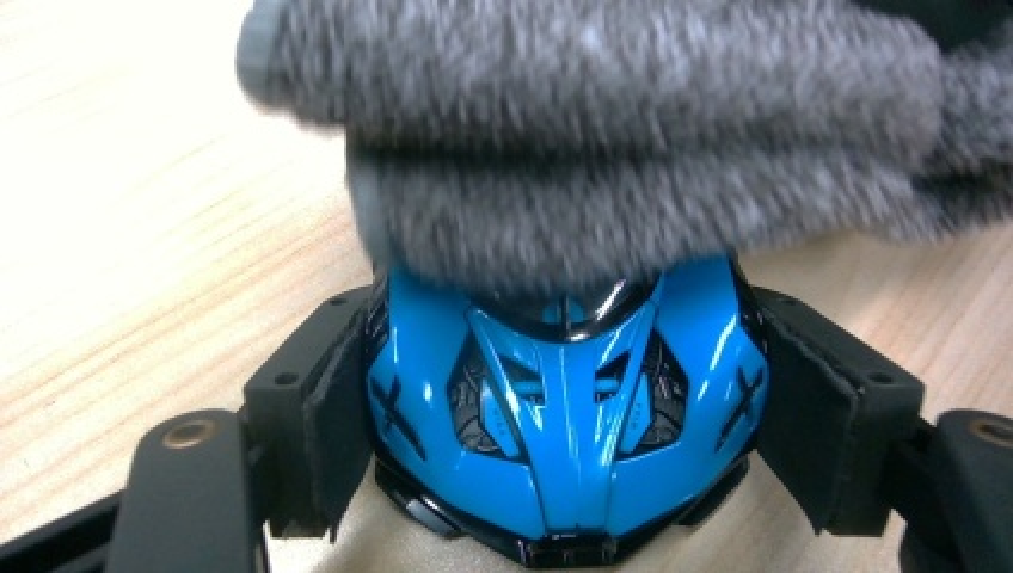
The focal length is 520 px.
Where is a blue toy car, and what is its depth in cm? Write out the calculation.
Pixel: (567, 407)
Endpoints: (374, 420), (761, 408)
Span in the image = √((761 − 374)² + (420 − 408)²) = 387 px
True span ≈ 5.7 cm
Distance = focal length × true span ÷ span in the image = 520 × 5.7 ÷ 387 = 7.7 cm
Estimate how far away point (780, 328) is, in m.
0.078
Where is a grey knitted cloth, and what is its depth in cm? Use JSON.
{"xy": [596, 139], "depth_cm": 6.6}
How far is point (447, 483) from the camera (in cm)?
7.2
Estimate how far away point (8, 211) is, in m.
0.131
